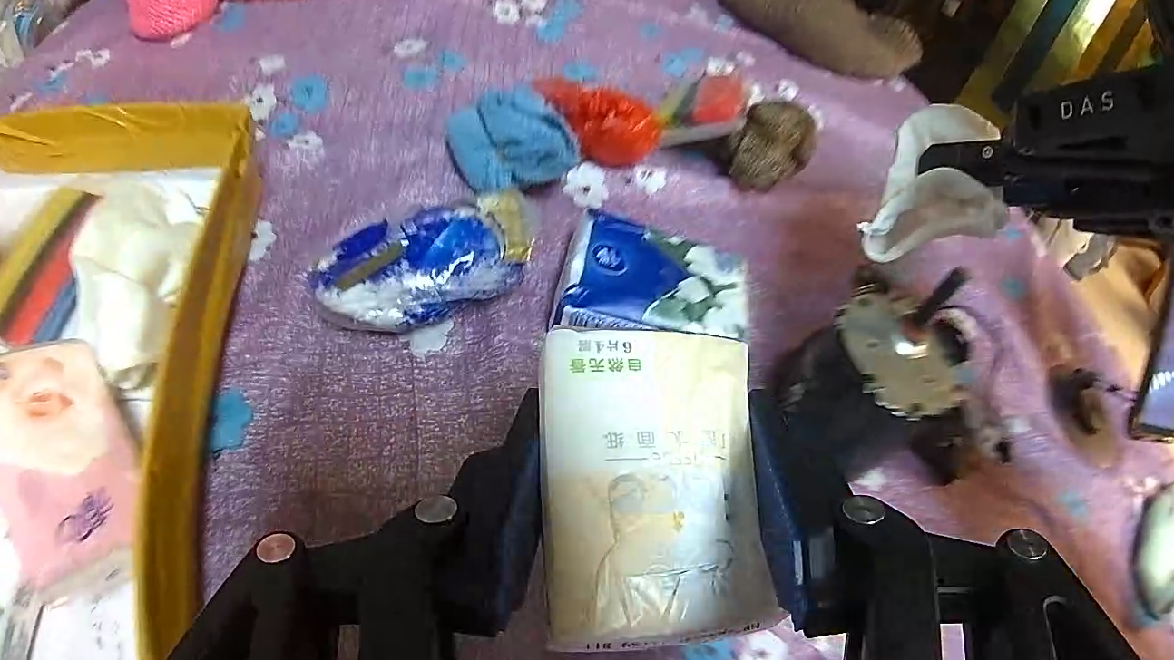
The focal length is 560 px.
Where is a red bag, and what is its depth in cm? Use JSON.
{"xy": [611, 119], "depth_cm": 26.5}
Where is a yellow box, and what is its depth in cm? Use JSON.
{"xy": [190, 332], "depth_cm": 12.7}
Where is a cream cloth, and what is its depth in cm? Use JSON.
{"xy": [934, 187], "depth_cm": 20.4}
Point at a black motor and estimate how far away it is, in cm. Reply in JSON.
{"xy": [897, 377], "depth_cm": 17.6}
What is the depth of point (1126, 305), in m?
2.287
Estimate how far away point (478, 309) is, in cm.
20.6
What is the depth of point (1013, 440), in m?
0.243
